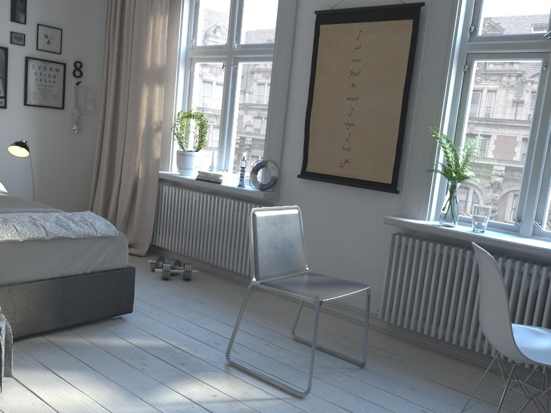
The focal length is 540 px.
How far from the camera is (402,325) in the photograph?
3396 mm

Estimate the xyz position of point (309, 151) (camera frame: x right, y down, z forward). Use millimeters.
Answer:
(238, -386, 3793)

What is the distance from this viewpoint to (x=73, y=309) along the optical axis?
2.92 m

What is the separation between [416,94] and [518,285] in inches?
49.0

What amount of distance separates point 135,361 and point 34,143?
2.95 meters

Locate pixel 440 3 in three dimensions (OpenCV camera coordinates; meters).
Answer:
(0.95, -1.17, 3.17)

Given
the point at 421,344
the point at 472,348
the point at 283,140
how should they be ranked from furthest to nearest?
1. the point at 283,140
2. the point at 421,344
3. the point at 472,348

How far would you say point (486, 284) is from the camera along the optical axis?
213cm

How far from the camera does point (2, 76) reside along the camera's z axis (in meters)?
4.54

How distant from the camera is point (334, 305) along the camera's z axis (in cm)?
372

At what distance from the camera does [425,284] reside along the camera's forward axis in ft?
10.4

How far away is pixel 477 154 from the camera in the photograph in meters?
3.15

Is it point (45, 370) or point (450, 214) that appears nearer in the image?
point (45, 370)

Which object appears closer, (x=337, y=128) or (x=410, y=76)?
(x=410, y=76)

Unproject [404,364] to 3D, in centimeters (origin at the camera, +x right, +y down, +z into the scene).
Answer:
(71, 87, 297)

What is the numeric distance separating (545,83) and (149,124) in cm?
301

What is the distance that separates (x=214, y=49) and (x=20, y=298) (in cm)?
264

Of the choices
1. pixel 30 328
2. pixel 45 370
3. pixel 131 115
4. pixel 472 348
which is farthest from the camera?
pixel 131 115

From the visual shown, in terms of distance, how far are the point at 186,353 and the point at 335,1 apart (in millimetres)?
2445

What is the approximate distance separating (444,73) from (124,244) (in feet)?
6.91

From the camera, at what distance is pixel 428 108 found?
324cm

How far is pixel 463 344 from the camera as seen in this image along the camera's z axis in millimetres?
3024

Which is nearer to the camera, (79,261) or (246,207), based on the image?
(79,261)
